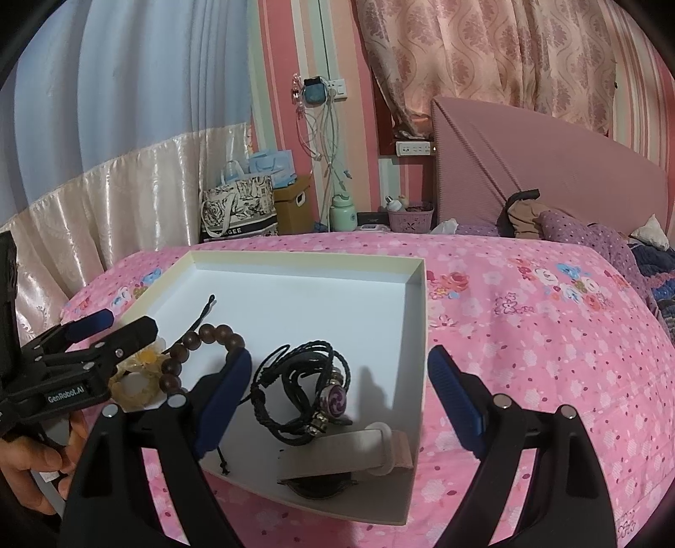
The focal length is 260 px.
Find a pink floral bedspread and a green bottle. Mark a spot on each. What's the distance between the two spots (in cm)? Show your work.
Pink floral bedspread: pixel (527, 337), depth ≈ 18.1 cm
Green bottle: pixel (342, 213), depth ≈ 107.9 cm
Offset across the image ≈ 35.9 cm
Depth offset = 107.9 - 18.1 = 89.8 cm
Straight-line distance = √(offset across the image² + depth offset²) = √(35.9² + 89.8²) = 96.7 cm
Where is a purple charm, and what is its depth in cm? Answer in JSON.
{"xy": [337, 402], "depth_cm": 12.6}
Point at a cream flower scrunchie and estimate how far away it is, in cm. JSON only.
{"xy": [139, 375], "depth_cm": 19.2}
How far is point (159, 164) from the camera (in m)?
0.51
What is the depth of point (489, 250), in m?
0.30
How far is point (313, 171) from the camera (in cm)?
106.1
